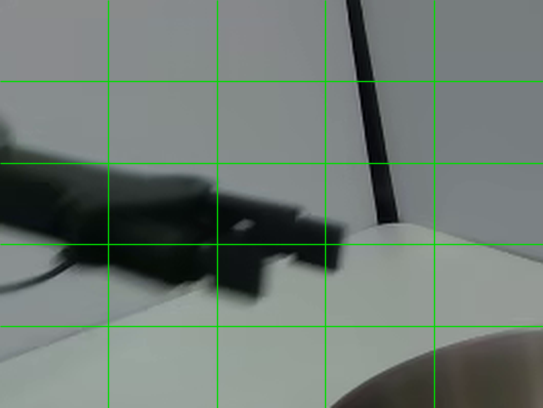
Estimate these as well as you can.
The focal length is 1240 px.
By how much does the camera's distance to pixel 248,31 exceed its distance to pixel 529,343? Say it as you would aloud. thirty-six centimetres
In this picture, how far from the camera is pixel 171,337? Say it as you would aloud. eighty-eight centimetres
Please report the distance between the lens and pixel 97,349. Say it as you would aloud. eighty-eight centimetres
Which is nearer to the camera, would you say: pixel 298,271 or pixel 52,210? pixel 52,210
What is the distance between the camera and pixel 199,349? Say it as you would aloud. eighty-five centimetres
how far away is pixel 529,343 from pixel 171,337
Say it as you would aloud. thirty-six centimetres
